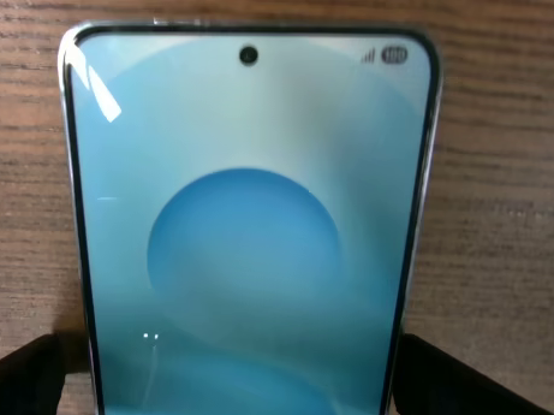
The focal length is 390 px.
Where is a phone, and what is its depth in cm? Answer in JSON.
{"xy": [251, 126], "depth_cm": 7.4}
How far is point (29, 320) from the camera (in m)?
0.097
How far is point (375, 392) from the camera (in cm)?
9.3
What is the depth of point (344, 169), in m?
0.077
